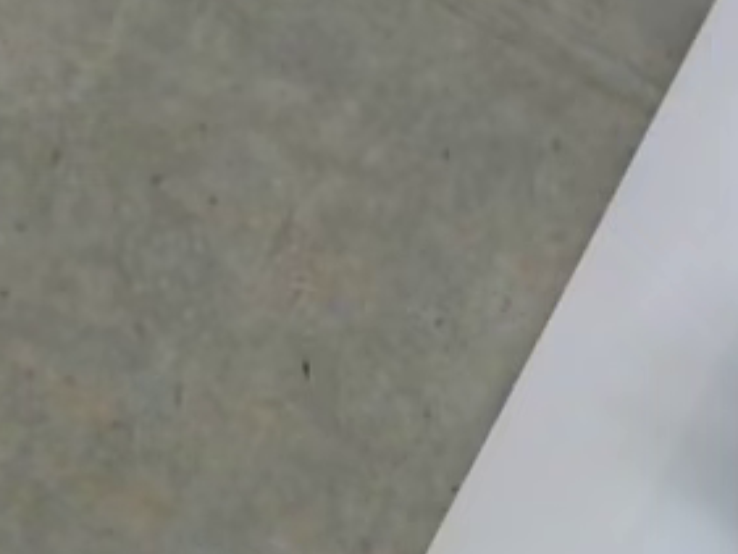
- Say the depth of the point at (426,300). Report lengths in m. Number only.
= 0.537
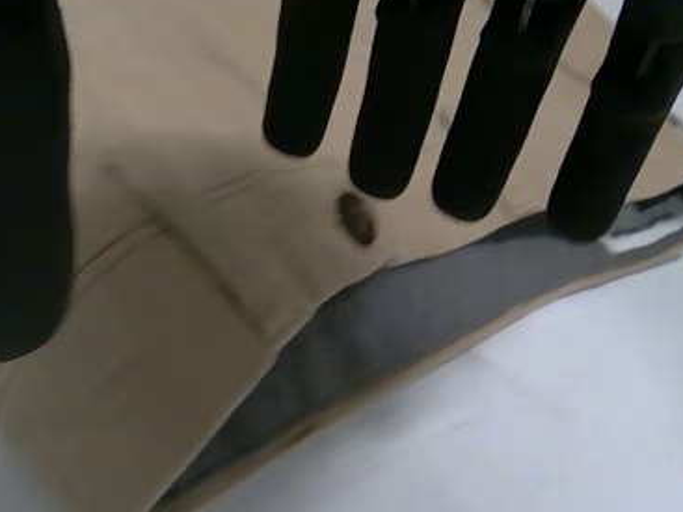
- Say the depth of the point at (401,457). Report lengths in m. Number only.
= 0.207
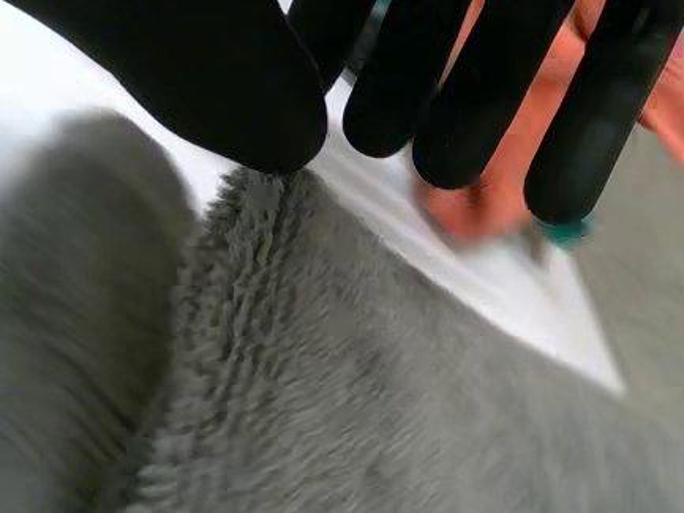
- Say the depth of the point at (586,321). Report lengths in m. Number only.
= 0.666
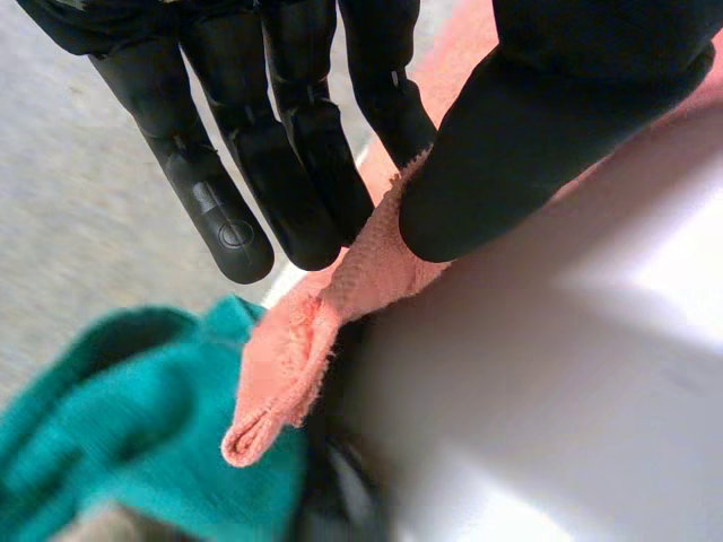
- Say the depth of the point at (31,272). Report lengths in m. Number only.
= 0.501
